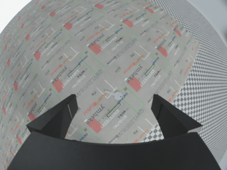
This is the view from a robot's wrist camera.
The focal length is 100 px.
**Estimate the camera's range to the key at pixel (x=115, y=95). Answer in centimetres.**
28.5 centimetres

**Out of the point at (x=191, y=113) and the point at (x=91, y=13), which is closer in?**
the point at (x=91, y=13)

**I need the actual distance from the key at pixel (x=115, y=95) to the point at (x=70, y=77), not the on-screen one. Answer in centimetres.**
15.5 centimetres

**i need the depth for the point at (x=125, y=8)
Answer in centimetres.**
35.3 centimetres

